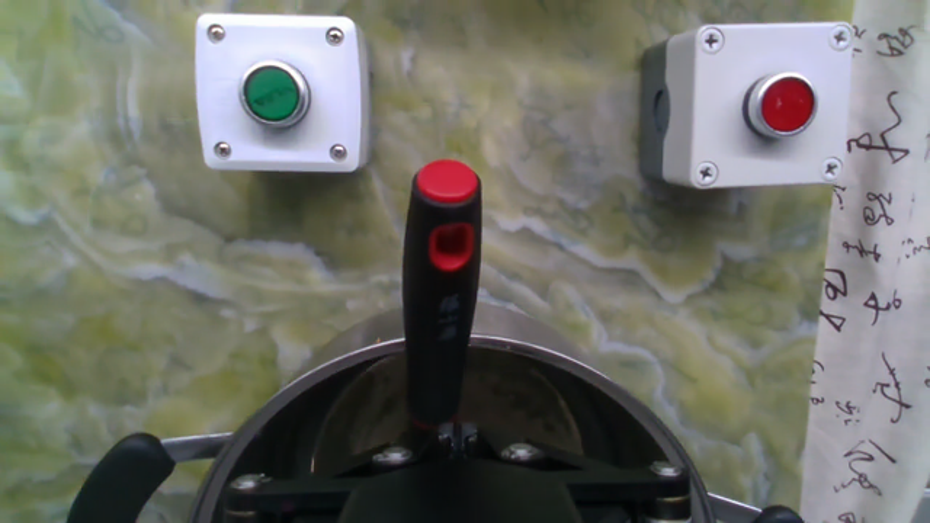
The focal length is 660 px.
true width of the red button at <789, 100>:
1 inch
